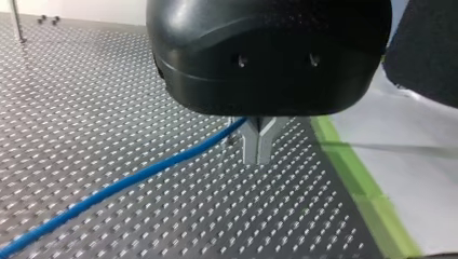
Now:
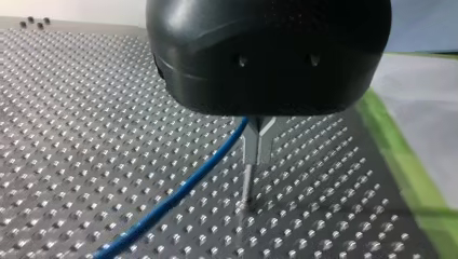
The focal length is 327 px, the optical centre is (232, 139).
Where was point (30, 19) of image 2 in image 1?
[43, 17]
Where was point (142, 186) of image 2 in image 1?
[164, 129]
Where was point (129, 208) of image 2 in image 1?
[160, 139]
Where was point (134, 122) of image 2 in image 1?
[149, 94]
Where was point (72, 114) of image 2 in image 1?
[106, 88]
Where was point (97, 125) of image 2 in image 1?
[125, 95]
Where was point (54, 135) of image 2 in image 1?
[99, 100]
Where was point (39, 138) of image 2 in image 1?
[90, 102]
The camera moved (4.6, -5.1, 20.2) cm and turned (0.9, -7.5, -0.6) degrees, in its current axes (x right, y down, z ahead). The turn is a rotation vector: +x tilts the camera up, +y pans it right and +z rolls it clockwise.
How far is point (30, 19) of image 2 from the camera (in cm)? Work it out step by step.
Same point in image 1: (43, 17)
Lens distortion: small
Corrected for the turn = (43, 17) rotated by (-0.9, 7.5, 0.6) degrees = (98, 29)
Shift in x = 98 - 30 = 68 px
Pixels from centre = 98 - 232 = -134 px
Depth = (focal length * move right - pixels from centre * move ahead) / shift = (327 * 4.6 - (-134) * 20.2) / 68 = (1504.2 - (-2706.8)) / 68 = 4211 / 68 = 61.9 cm
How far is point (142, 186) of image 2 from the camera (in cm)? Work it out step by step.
Same point in image 1: (164, 129)
Lens distortion: small
Corrected for the turn = (164, 129) rotated by (-0.9, 7.5, 0.6) degrees = (208, 134)
Shift in x = 208 - 142 = 66 px
Pixels from centre = 208 - 232 = -24 px
Depth = (focal length * move right - pixels from centre * move ahead) / shift = (327 * 4.6 - (-24) * 20.2) / 66 = (1504.2 - (-484.8)) / 66 = 1989 / 66 = 30.1 cm
